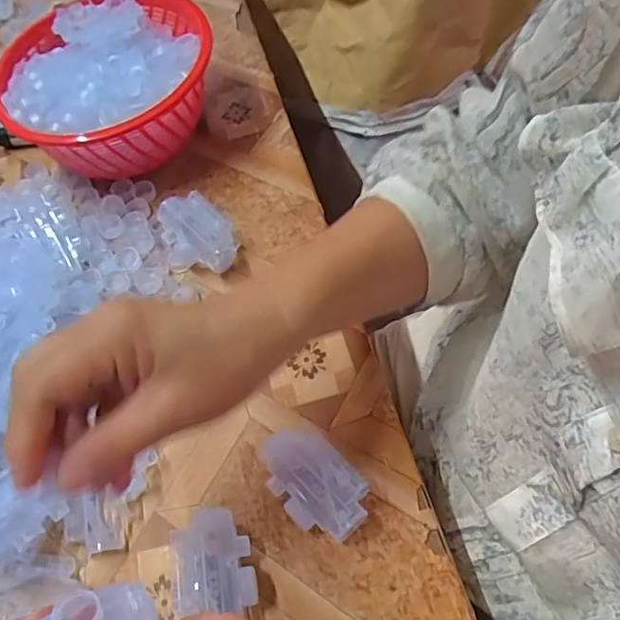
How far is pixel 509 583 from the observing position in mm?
345

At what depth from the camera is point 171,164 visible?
49.2 centimetres

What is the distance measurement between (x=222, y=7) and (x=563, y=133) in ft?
1.526

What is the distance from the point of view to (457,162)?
34.1 centimetres

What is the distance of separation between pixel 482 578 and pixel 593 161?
0.251m

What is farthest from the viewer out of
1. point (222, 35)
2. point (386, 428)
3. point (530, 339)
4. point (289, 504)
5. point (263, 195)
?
point (222, 35)

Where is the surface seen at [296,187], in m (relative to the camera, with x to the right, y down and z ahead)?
(-0.013, -0.100, 0.472)

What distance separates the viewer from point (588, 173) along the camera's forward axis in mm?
237

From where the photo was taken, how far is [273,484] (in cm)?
33.0

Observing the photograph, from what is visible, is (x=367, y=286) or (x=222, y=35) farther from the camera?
(x=222, y=35)

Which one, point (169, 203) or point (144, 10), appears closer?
point (169, 203)

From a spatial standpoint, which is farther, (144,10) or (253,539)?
(144,10)

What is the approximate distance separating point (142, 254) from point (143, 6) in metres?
0.229

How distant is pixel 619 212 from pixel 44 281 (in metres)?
0.354

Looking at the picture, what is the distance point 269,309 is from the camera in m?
0.262

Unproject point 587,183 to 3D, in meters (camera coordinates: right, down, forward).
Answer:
(0.109, -0.050, 0.239)

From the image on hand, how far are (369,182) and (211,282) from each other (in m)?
0.142

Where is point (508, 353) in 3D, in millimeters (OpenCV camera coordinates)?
(102, 23, 303)

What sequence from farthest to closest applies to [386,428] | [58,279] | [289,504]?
1. [58,279]
2. [386,428]
3. [289,504]

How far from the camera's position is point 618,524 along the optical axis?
230 mm

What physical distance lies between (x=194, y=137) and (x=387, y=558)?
1.220ft

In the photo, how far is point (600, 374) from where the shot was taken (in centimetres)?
24.5

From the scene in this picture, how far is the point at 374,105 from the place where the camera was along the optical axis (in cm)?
69.9
